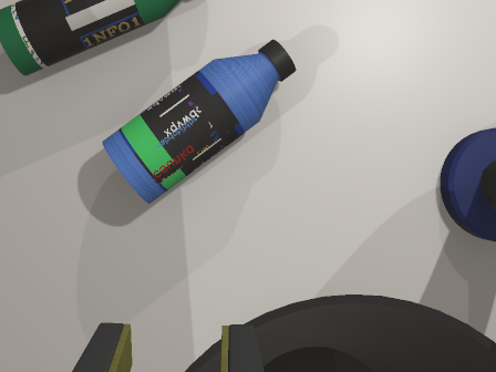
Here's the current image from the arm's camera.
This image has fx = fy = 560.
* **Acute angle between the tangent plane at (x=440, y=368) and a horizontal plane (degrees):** 65
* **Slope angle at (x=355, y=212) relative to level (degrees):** 0
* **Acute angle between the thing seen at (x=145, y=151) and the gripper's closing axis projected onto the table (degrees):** 38
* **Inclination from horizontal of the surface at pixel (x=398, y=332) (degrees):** 65
